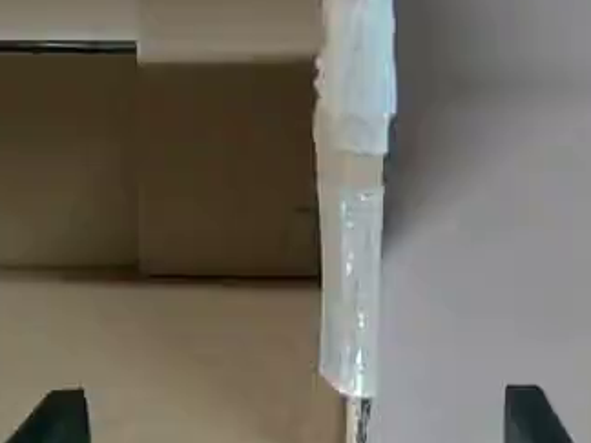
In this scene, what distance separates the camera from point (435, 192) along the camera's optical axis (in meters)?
0.344

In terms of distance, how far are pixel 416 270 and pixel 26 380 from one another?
0.186 metres

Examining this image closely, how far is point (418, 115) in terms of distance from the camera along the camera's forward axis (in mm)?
337

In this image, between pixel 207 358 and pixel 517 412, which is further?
pixel 207 358

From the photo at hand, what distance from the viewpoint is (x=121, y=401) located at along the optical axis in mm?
227

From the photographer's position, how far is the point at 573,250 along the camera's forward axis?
342 mm

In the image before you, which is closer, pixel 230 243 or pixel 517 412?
pixel 517 412

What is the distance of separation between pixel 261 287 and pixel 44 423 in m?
0.219

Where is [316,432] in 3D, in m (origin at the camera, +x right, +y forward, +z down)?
(0.006, 0.206, 0.059)

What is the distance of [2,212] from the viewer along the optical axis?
1.210 feet

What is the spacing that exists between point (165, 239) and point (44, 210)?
6.3cm

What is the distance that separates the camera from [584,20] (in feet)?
1.048

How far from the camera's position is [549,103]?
329 mm

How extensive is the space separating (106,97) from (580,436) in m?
0.293

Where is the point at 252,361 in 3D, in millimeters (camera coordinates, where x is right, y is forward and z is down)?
(-15, 258, 49)

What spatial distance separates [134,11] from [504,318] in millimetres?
237

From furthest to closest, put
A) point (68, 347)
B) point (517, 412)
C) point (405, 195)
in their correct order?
point (405, 195), point (68, 347), point (517, 412)

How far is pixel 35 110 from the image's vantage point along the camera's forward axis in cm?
35.6

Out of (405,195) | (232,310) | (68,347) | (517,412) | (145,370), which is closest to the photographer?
(517,412)

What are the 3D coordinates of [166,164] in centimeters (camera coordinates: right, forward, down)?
(-6.3, 35.5, -2.9)

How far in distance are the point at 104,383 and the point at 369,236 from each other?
0.130 m

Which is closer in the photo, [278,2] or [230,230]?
[278,2]

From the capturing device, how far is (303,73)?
1.109ft
